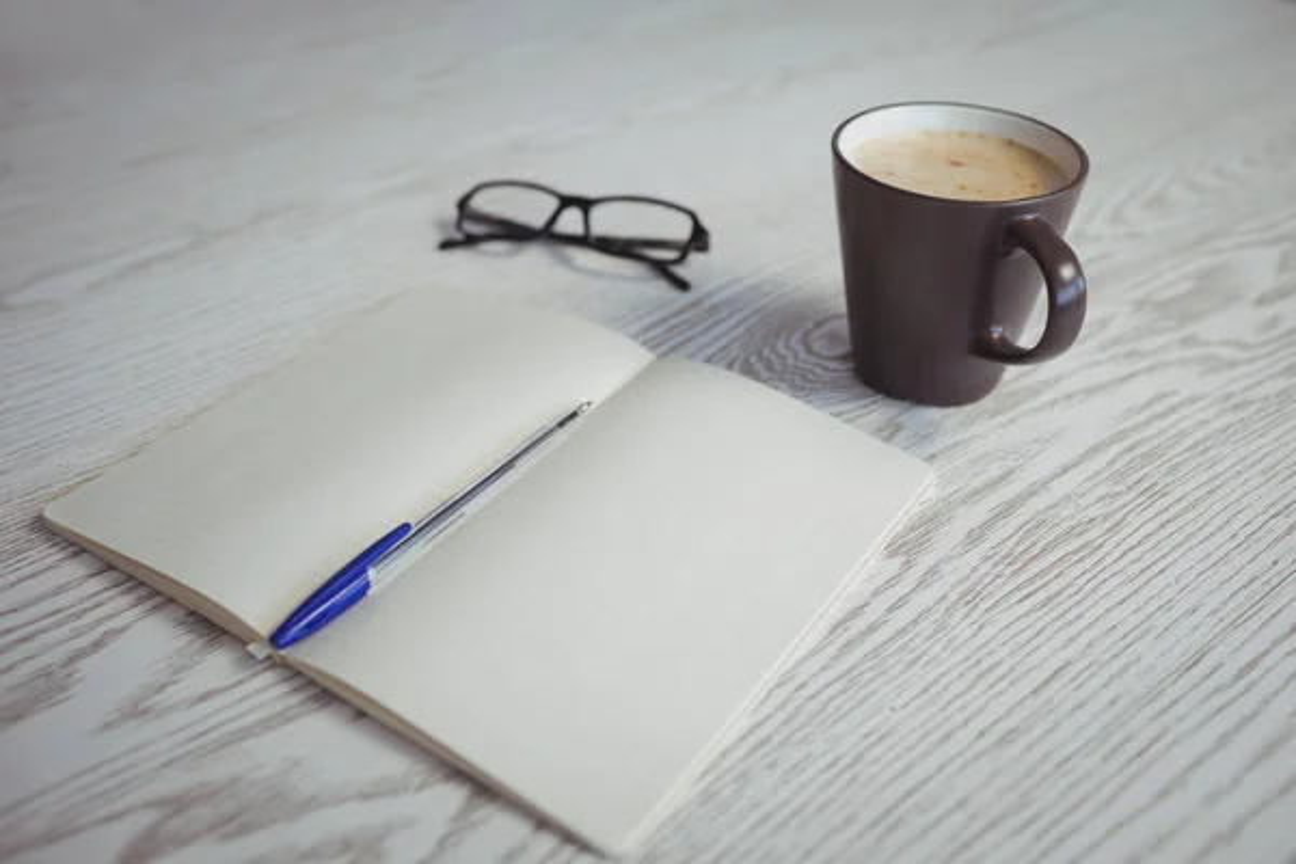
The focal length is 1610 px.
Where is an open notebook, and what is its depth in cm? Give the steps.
Pixel: (532, 575)
Edges: (52, 504), (843, 582)
Span in the image = sqrt((843 - 52)**2 + (582 - 504)**2) = 795 px
Actual span ~ 25.7 cm
Distance from the camera = focal length * actual span / span in the image = 1610 * 25.7 / 795 = 52.0 cm
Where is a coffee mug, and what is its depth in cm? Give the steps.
Pixel: (955, 245)
Edges: (949, 405), (957, 104)
Span in the image = sqrt((957 - 949)**2 + (405 - 104)**2) = 301 px
Actual span ~ 10.7 cm
Distance from the camera = focal length * actual span / span in the image = 1610 * 10.7 / 301 = 57.2 cm
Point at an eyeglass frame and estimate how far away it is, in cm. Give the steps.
Pixel: (586, 234)
Edges: (456, 210), (709, 247)
Span in the image = sqrt((709 - 456)**2 + (247 - 210)**2) = 256 px
Actual span ~ 11.2 cm
Distance from the camera = focal length * actual span / span in the image = 1610 * 11.2 / 256 = 70.4 cm
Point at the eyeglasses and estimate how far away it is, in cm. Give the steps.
Pixel: (599, 223)
Edges: (459, 208), (709, 240)
Span in the image = sqrt((709 - 459)**2 + (240 - 208)**2) = 252 px
Actual span ~ 11.5 cm
Distance from the camera = focal length * actual span / span in the image = 1610 * 11.5 / 252 = 73.5 cm
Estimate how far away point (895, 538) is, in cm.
54.6
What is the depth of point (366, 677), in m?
0.476
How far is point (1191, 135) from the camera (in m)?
0.824
